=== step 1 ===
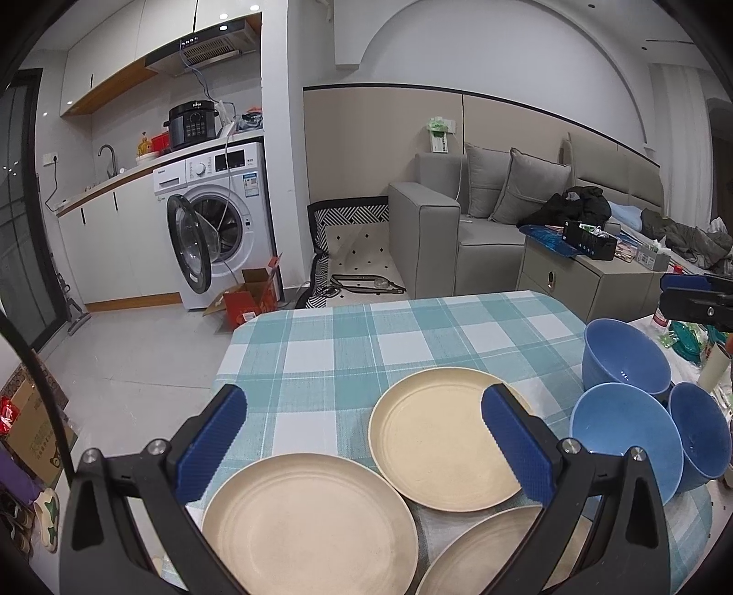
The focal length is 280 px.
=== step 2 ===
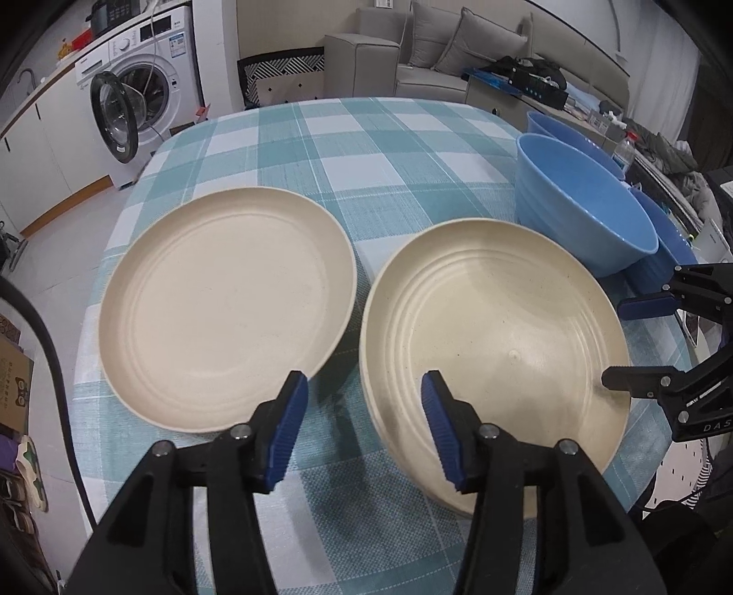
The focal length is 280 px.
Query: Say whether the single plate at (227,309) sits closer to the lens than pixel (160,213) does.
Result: Yes
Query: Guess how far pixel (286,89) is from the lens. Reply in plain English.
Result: 53 in, roughly.
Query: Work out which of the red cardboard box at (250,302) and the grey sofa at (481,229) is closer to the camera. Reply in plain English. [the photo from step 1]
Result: The red cardboard box is nearer the lens.
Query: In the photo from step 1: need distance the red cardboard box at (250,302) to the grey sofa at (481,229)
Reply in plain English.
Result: roughly 46 in
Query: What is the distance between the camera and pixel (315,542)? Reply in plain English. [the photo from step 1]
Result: Around 7 in.
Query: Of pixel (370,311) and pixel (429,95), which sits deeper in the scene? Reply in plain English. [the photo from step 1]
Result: Probably pixel (429,95).
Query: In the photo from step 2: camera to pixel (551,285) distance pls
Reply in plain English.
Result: Somewhere near 8 in.
